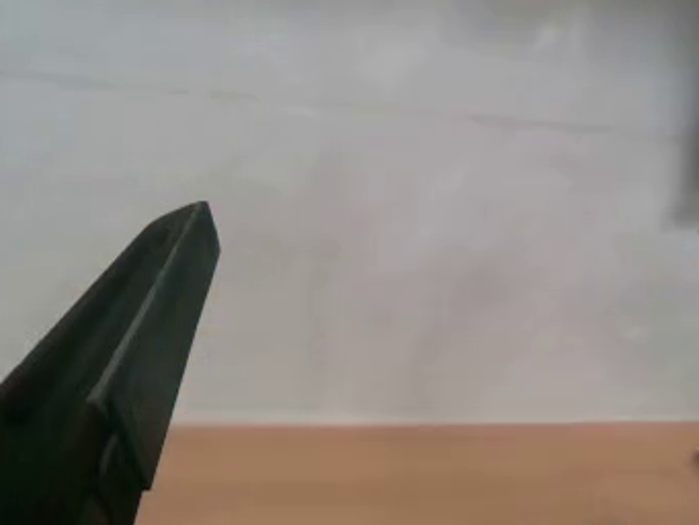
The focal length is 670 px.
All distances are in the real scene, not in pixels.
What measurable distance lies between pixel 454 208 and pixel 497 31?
196 mm

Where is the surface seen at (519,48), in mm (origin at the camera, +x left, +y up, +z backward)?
(-176, 221, -668)

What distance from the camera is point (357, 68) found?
0.665 meters

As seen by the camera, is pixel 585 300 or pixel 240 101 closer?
pixel 240 101

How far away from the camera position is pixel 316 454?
30.69 inches

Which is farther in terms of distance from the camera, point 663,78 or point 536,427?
point 536,427

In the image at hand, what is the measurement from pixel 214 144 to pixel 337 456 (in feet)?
1.236

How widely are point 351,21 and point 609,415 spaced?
2.128 feet

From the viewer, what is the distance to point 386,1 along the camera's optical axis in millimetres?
638

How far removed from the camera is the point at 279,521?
2.228ft

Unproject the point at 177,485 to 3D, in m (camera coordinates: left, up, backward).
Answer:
(0.174, -0.228, -0.705)

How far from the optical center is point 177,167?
0.699m

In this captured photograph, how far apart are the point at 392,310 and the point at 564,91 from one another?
321mm

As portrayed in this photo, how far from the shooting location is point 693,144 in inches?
28.97

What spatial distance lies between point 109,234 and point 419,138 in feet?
1.120

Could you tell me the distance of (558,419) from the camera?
0.910 meters

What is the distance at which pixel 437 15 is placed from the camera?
2.126ft

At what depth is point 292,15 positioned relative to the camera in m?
0.638

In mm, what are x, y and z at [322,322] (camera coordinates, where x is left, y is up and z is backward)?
(29, -72, -805)

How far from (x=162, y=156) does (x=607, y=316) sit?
22.54 inches
